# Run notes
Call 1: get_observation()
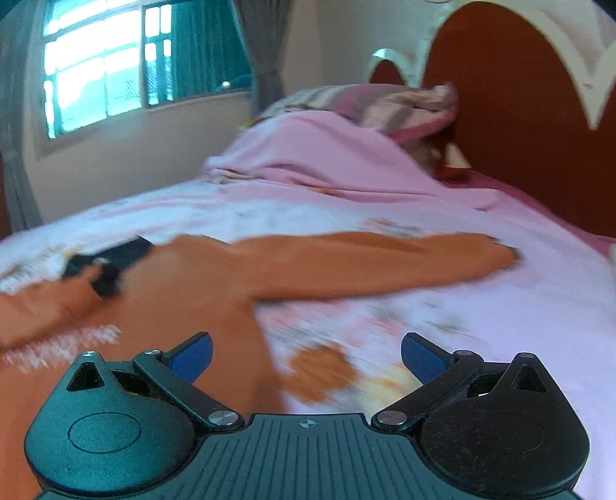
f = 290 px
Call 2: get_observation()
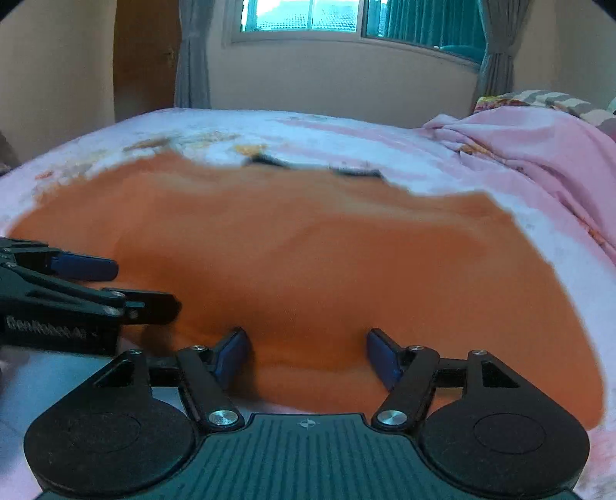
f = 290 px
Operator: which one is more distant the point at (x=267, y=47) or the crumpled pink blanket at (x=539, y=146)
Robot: the point at (x=267, y=47)
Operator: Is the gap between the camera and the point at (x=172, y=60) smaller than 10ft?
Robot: yes
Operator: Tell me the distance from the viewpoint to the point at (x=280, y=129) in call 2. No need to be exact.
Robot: approx. 2ft
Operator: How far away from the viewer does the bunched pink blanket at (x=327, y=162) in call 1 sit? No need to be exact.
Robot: approx. 2ft
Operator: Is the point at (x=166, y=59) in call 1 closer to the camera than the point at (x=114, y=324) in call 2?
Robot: no
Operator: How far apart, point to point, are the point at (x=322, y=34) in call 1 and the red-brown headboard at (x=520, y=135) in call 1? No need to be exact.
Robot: approx. 5ft
